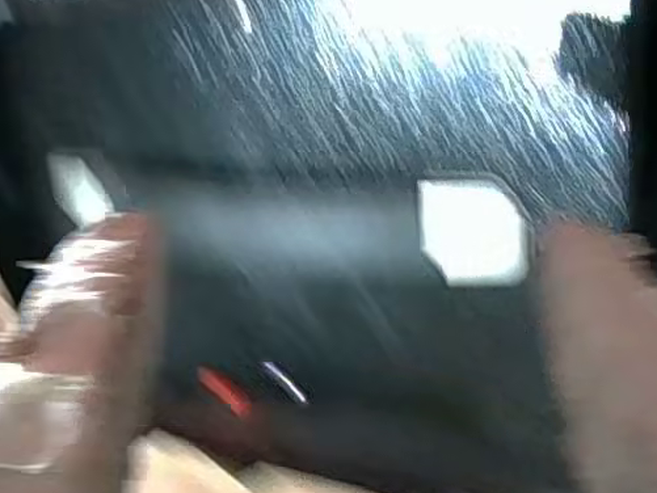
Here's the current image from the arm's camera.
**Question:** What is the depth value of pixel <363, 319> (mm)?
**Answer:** 316 millimetres

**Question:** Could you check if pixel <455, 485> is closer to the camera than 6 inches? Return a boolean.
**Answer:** false

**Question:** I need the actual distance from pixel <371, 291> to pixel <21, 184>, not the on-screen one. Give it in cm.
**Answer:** 17.5 centimetres

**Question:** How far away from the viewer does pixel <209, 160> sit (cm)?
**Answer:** 31.9 centimetres

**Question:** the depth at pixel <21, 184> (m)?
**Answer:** 0.377 metres

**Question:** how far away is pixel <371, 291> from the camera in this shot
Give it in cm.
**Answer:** 30.8 centimetres

